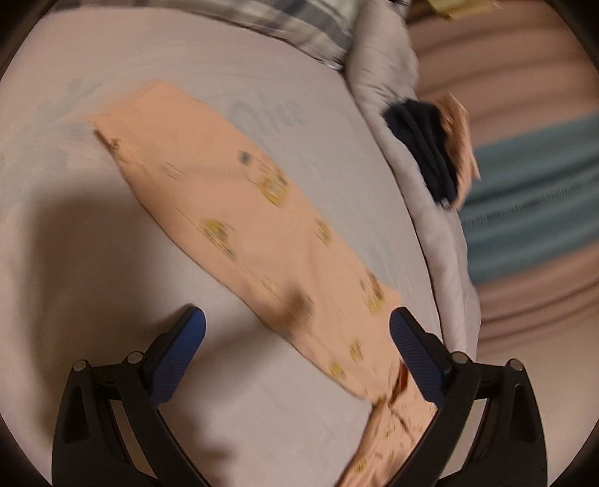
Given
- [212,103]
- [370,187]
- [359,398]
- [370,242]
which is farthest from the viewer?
[370,187]

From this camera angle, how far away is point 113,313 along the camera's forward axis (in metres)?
0.079

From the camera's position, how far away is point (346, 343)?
197mm

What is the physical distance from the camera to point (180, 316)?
0.342ft

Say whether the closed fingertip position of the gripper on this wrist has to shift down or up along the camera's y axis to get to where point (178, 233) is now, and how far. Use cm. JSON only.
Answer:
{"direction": "up", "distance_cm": 4.2}

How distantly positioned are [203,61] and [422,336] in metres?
0.250

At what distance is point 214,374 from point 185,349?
0.035 metres

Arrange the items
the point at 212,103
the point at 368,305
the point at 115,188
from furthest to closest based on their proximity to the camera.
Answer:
the point at 368,305, the point at 212,103, the point at 115,188

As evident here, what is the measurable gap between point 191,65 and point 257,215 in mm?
146

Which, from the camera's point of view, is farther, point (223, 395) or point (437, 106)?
point (437, 106)

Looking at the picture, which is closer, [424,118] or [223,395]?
[223,395]

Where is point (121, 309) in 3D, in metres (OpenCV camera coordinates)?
(-0.084, 0.030, 0.082)

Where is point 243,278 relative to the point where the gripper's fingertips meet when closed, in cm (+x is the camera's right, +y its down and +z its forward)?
(-3.4, -1.5, 0.6)

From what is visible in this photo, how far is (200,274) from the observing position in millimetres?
118

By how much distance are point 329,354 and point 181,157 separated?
183mm

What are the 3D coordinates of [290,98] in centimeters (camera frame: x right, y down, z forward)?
(-1.0, -17.0, 22.9)

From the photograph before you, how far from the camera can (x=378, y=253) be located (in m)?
0.294

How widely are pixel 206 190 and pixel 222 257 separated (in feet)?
0.138

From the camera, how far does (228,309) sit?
0.413 ft

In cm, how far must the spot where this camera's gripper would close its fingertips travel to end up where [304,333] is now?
4.3

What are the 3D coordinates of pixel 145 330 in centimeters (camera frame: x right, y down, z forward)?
(-7.5, 4.1, 8.8)

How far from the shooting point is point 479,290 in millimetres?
1107

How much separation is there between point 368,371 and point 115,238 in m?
0.246

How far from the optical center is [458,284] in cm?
49.0

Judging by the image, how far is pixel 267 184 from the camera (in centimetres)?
16.9

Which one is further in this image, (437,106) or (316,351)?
(437,106)

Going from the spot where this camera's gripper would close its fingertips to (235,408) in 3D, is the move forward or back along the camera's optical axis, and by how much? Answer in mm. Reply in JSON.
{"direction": "back", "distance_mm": 22}
